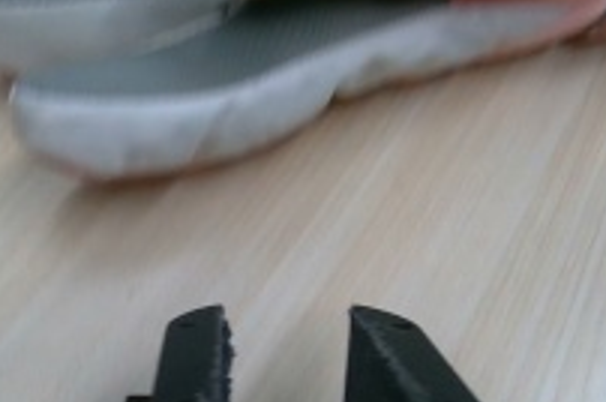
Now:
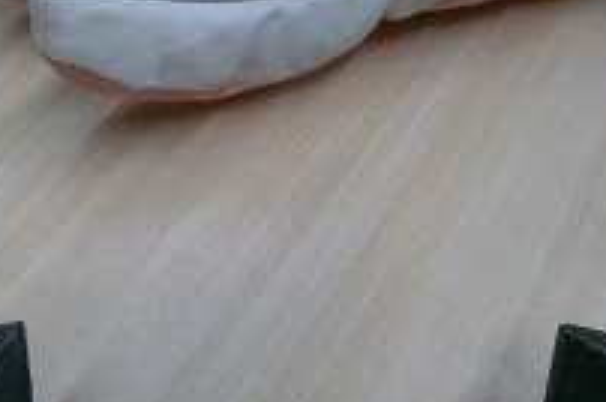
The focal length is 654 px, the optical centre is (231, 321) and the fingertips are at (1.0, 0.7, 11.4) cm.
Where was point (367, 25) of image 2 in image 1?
[316, 106]
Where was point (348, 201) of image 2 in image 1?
[297, 265]
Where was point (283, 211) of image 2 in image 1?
[239, 274]
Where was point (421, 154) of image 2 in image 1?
[365, 219]
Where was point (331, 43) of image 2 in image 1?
[282, 124]
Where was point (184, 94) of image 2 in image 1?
[148, 174]
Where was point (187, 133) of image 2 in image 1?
[154, 199]
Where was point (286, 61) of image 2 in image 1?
[241, 142]
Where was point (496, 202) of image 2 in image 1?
[428, 268]
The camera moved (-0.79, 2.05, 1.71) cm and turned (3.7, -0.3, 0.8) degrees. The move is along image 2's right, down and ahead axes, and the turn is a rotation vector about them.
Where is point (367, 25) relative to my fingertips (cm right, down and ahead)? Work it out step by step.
In image 1: (316, 106)
Lens distortion: small
Without the rotation = (316, 106) rotated by (-3.7, 0.3, -0.8) degrees = (315, 151)
Shift in y = 151 - 25 = 126 px
Pixels from centre = 151 - 321 = -170 px
Depth = (focal length * move down - pixels from centre * move ahead) / shift = (654 * 2.05 - (-170) * 1.71) / 126 = (1340.7 - (-290.7)) / 126 = 1631.4 / 126 = 12.9 cm
Right of the camera = (x - centre x) * depth / focal length = (367 - 231) * 12.9 / 654 = 2.7 cm
Down from the camera = (y - centre y) * depth / focal length = (25 - 321) * 12.9 / 654 = -5.8 cm
Offset = (right, down, depth) - fingertips = (2.7, -5.8, 12.9) - (1.0, 0.7, 11.4) = (1.7, -6.5, 1.5) cm
Between the fingers? no
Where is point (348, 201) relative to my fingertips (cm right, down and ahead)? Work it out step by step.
In image 1: (297, 265)
Lens distortion: small
Without the rotation = (297, 265) rotated by (-3.7, 0.3, -0.8) degrees = (300, 306)
Shift in y = 306 - 201 = 105 px
Pixels from centre = 306 - 321 = -15 px
Depth = (focal length * move down - pixels from centre * move ahead) / shift = (654 * 2.05 - (-15) * 1.71) / 105 = (1340.7 - (-25.65)) / 105 = 1366.35 / 105 = 13.0 cm
Right of the camera = (x - centre x) * depth / focal length = (348 - 231) * 13.0 / 654 = 2.3 cm
Down from the camera = (y - centre y) * depth / focal length = (201 - 321) * 13.0 / 654 = -2.4 cm
Offset = (right, down, depth) - fingertips = (2.3, -2.4, 13.0) - (1.0, 0.7, 11.4) = (1.3, -3.1, 1.6) cm
Between the fingers? no
